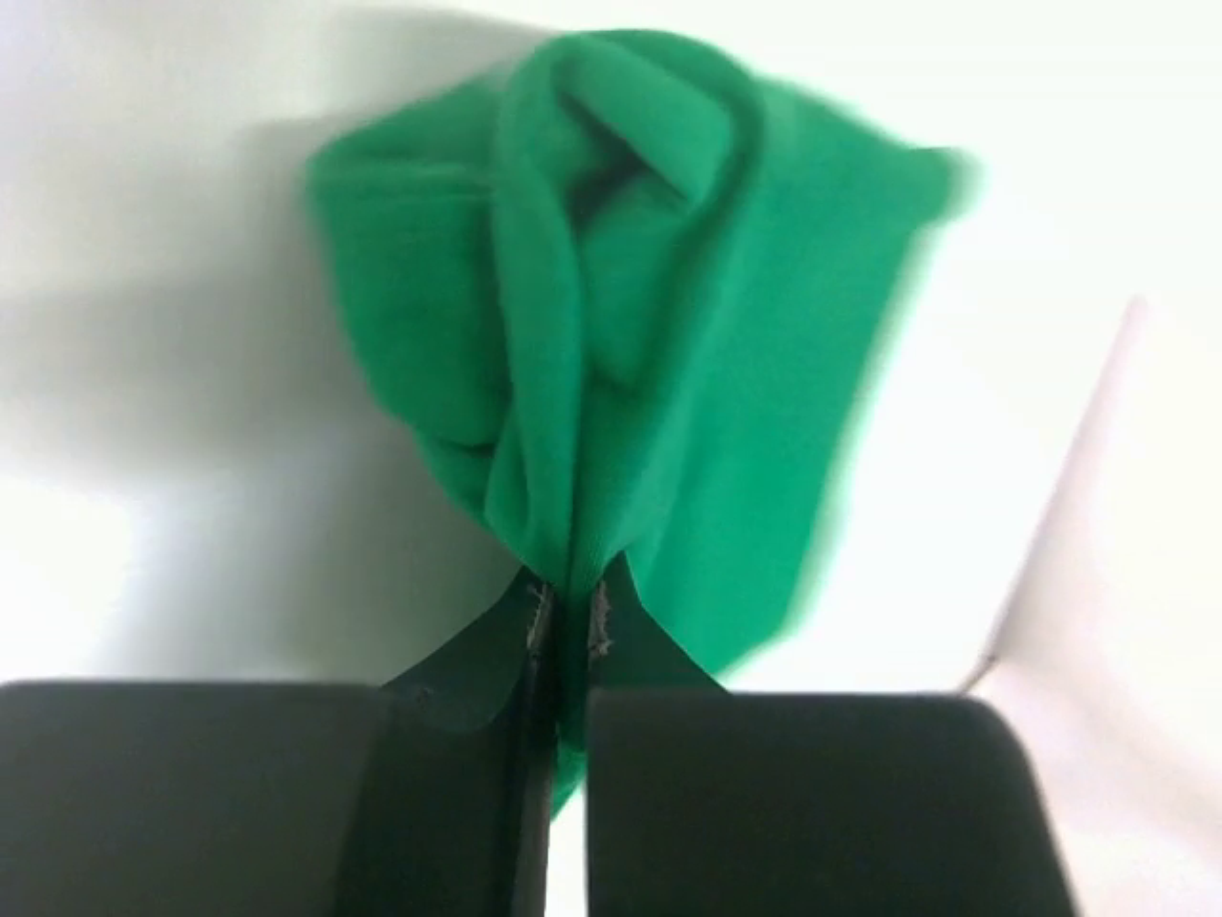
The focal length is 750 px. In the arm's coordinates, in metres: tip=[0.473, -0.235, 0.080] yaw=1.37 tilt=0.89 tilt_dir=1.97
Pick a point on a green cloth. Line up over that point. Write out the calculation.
Green cloth: pixel (617, 256)
Where the gripper would land: (420, 462)
Gap right in the image ≈ 0.020 m
Gap up in the image ≈ 0.054 m
Image right, in the arm's axes = (cos(yaw), sin(yaw)) = (cos(1.37), sin(1.37)) = (0.199, 0.980)
Image up, in the arm's axes = (-sin(yaw), cos(yaw)) = (-0.980, 0.199)
Move = gap right × image right + gap up × image up = 0.020 × (0.199, 0.980) + 0.054 × (-0.980, 0.199) = (-0.049, 0.030) m
New position = tip + move = (0.473, -0.235) + (-0.049, 0.030) = (0.424, -0.205) m
Distance to move = √((-0.049)² + 0.030²) = 0.057 m
Lined up already (within 0.02 m)? 0.057 ≥ 0.02, so no
